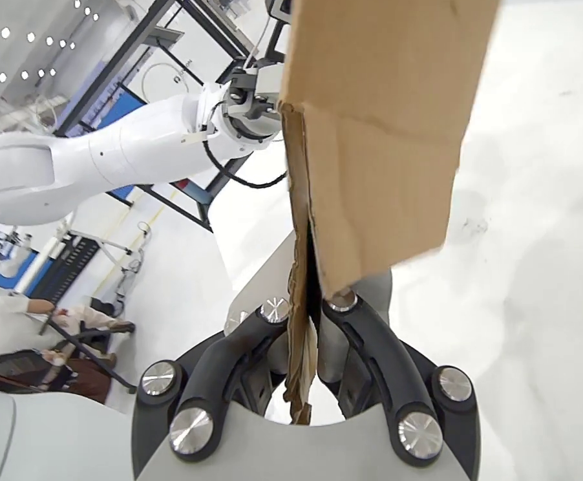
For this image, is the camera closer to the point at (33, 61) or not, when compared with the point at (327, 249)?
No
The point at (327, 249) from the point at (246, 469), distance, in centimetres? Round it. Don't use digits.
Five centimetres
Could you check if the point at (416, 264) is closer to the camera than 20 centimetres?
No
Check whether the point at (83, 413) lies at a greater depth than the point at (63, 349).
No
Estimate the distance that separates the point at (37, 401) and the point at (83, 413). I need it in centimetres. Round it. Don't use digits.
Five centimetres
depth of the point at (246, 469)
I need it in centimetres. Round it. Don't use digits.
Six centimetres
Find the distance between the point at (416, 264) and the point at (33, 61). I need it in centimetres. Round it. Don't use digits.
Six hundred seven centimetres
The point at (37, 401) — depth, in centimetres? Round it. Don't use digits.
Thirty-eight centimetres
